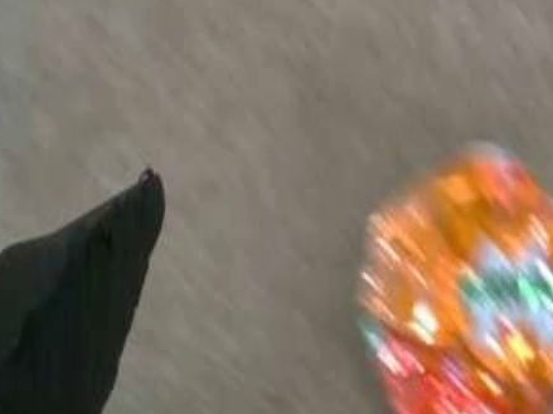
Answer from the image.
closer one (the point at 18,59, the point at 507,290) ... the point at 507,290
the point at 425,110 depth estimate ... 0.286 meters
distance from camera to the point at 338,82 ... 0.295 meters
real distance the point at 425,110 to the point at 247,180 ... 0.088 meters
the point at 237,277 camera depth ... 0.294 meters
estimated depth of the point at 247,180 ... 0.298 meters
